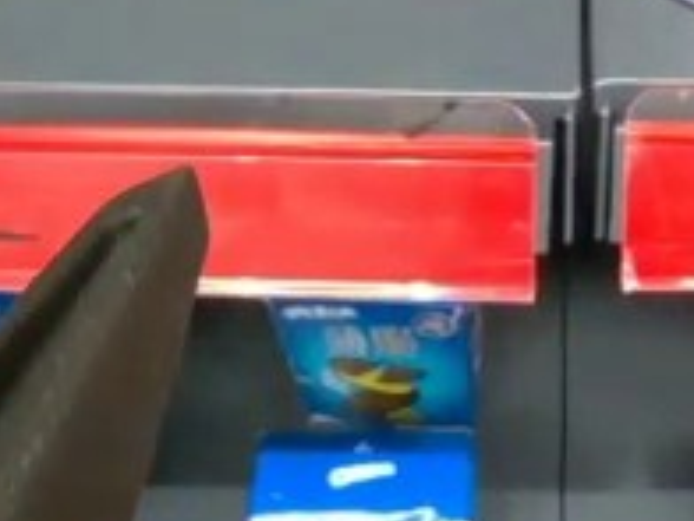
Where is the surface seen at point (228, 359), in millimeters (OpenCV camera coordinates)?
(-65, 57, 695)

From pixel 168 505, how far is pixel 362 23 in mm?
422

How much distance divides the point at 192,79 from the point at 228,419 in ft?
1.373

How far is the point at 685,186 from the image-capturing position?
261mm

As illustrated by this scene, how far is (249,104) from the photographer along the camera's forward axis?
0.276 metres

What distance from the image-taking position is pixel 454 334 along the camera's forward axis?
57.3cm

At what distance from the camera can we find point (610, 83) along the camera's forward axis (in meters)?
0.265

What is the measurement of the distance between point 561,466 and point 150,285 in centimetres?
55.2

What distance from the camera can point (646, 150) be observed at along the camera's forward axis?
0.854 feet

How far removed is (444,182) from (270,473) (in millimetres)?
281

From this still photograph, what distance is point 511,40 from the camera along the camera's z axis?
27.5cm

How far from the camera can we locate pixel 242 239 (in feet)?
0.938

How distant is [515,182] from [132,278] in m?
0.173

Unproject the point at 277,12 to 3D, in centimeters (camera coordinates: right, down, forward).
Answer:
(-1.5, -6.0, 28.7)

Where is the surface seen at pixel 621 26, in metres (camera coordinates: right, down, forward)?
(0.067, -0.057, 0.274)

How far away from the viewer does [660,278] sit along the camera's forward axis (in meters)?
0.264

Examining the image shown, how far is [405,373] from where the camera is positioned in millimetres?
600
